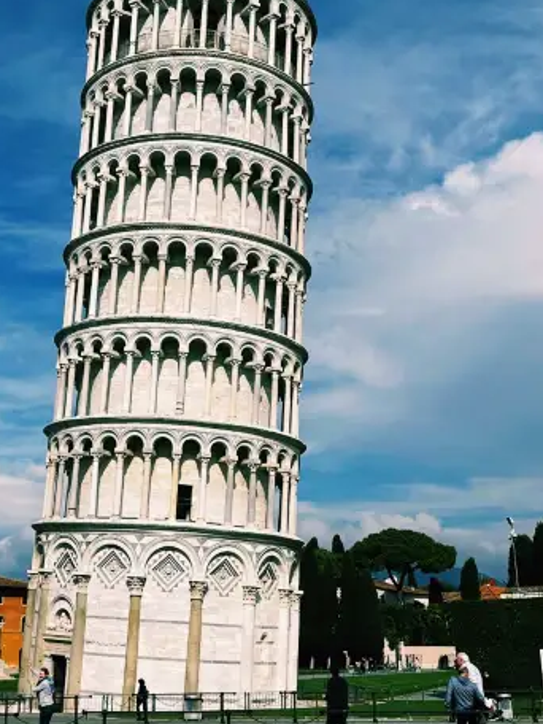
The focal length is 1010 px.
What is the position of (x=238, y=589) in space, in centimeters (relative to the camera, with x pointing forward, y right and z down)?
(4705, -156, 1052)

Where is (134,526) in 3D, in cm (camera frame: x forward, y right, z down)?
(4567, -626, 743)

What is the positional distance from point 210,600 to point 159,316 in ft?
43.8

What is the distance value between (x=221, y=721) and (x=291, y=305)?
22.5 metres

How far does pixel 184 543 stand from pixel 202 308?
11.3 metres

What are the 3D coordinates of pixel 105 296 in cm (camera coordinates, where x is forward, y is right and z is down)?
(5013, -835, -332)

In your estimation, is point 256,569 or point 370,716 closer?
point 370,716

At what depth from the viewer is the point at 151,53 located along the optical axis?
5138 centimetres

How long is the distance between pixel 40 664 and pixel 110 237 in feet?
68.3

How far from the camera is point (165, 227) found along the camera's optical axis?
48.8 metres

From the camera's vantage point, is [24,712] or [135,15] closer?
[24,712]

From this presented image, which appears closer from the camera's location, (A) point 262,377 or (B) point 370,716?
(B) point 370,716

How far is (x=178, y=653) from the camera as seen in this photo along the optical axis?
1781 inches

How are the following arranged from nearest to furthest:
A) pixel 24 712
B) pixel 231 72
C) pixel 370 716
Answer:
pixel 370 716, pixel 24 712, pixel 231 72

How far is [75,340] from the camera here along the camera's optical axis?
164 ft

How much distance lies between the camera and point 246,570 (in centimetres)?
4724

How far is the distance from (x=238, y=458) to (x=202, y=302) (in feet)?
25.4

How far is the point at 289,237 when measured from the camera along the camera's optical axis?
176 feet

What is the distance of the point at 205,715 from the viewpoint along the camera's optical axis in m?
40.0

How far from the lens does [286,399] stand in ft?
169

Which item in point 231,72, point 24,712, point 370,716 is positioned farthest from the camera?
point 231,72

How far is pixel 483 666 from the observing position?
154ft

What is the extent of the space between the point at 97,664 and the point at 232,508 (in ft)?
30.3
